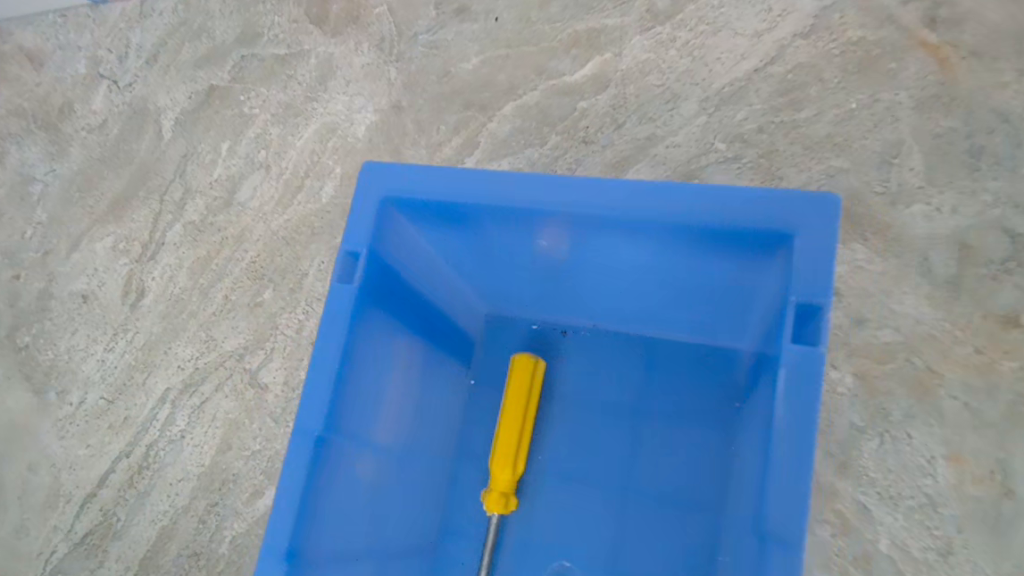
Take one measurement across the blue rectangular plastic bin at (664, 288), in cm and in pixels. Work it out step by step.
Physical span ≈ 15.1 cm
Edge pixels: (272, 512), (800, 567)
Apparent span = √((800 − 272)² + (567 − 512)²) = 531 px
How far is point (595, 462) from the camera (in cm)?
27.4
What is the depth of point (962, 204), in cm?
25.4
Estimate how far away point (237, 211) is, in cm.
35.9
